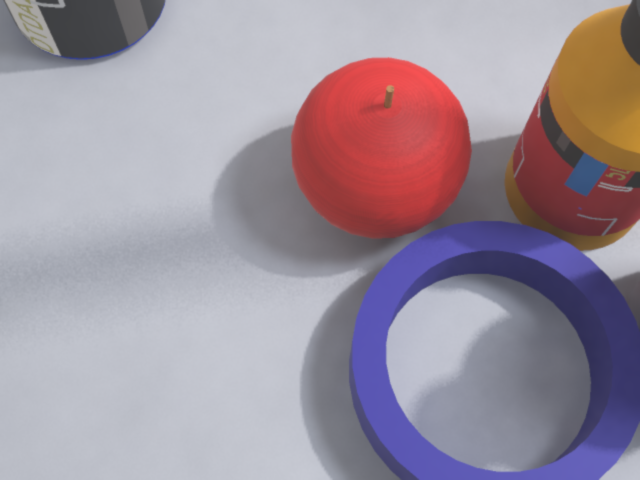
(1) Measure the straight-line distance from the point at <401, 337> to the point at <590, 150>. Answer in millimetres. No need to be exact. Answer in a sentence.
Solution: Going straight from the point at <401, 337> to the point at <590, 150> covers 96 millimetres.
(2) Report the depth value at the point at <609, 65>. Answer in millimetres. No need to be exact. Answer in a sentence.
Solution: The camera's distance to the point at <609, 65> comes out to 250 millimetres.
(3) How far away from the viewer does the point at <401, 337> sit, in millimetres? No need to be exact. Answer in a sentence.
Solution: The camera sees the point at <401, 337> at a depth of 314 millimetres.
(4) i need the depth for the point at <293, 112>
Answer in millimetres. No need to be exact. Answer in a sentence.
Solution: Relative to the camera, the point at <293, 112> sits at a depth of 349 millimetres.
